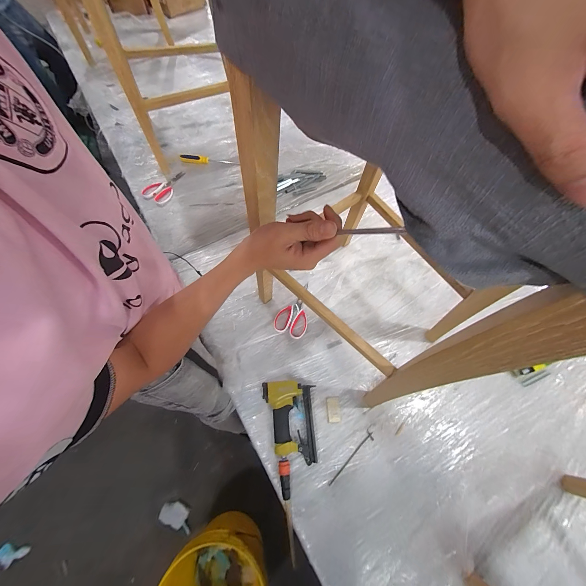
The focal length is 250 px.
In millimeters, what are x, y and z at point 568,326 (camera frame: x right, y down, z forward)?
(205, 25, 185)

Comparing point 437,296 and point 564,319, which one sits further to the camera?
point 437,296

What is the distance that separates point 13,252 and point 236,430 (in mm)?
1026

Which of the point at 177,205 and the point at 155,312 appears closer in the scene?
the point at 155,312

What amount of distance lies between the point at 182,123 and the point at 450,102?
4.334ft

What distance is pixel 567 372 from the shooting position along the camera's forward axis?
742 millimetres

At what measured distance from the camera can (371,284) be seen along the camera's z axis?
834 millimetres

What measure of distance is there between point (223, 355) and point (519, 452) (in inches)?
32.43

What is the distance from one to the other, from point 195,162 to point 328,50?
3.357ft

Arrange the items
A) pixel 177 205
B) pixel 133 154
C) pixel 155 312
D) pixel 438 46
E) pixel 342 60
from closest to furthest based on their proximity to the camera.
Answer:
pixel 438 46 → pixel 342 60 → pixel 155 312 → pixel 177 205 → pixel 133 154

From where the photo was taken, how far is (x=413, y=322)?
788 mm

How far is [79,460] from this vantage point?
3.626 ft

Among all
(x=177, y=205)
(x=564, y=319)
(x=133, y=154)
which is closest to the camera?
(x=564, y=319)

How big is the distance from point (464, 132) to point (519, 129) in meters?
0.030

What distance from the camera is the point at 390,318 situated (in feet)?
2.579

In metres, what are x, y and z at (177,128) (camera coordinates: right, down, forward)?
(-0.511, -0.728, 1.101)

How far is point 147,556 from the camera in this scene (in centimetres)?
102.1

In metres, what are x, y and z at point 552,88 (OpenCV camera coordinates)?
(0.104, -0.081, 0.100)

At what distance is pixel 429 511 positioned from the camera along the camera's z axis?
584 mm

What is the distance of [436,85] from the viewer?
0.452 ft

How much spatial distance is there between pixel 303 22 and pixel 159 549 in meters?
1.632

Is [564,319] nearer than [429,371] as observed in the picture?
Yes

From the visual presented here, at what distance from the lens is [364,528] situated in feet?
1.867
